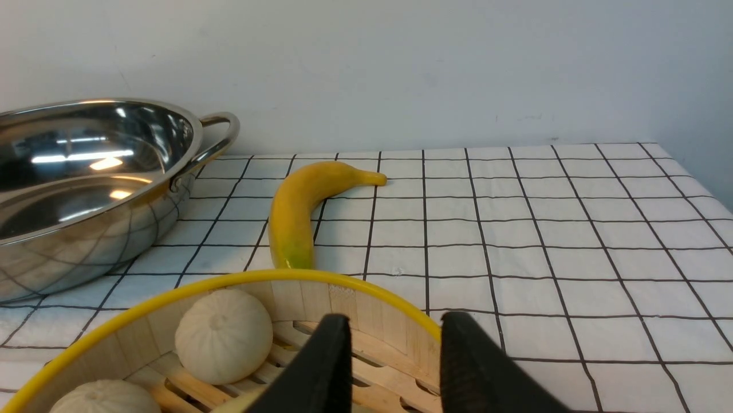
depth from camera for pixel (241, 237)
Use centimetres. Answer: 44.9
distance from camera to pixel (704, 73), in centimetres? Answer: 52.6
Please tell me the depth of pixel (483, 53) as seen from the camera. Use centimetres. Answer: 52.3
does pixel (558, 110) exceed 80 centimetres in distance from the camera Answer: No.
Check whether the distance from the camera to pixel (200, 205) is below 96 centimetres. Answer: Yes.
